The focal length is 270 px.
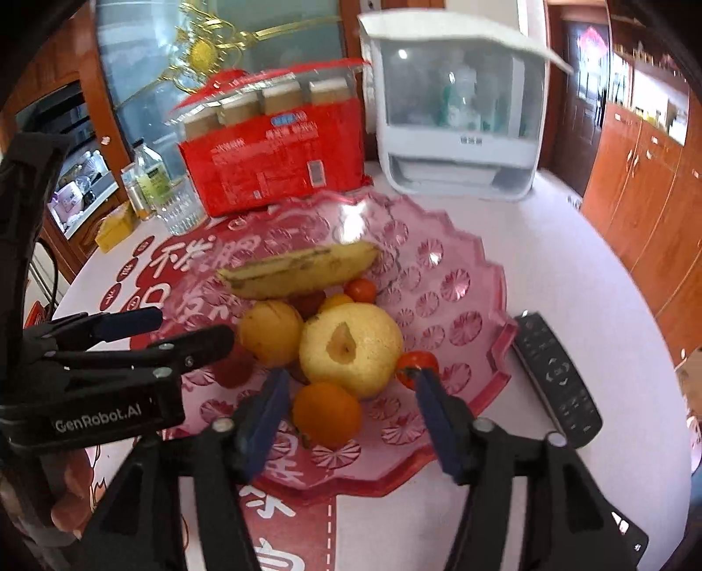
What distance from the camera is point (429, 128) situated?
11.61 inches

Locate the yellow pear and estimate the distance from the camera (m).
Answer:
(351, 343), 0.167 m

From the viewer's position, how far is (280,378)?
0.349 feet

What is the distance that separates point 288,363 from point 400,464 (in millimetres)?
121

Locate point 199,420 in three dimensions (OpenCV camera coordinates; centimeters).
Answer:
(-10.0, 7.7, 14.3)

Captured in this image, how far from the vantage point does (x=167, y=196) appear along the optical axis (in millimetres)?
470

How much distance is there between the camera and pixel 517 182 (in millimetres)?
340

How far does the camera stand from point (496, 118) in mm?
271

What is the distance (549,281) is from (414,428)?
251mm

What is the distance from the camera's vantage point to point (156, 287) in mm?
324

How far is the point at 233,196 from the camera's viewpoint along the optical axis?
0.386m

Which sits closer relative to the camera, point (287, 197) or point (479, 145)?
point (479, 145)

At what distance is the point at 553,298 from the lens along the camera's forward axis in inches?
9.44

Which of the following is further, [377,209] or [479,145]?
[479,145]

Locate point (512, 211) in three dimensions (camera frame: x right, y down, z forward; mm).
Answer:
(252, -142, 351)

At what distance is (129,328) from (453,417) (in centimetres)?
20.4

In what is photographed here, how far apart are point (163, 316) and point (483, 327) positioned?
0.249m

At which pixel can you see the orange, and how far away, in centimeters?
(327,413), 13.9 centimeters

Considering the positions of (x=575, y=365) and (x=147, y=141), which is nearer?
(x=575, y=365)
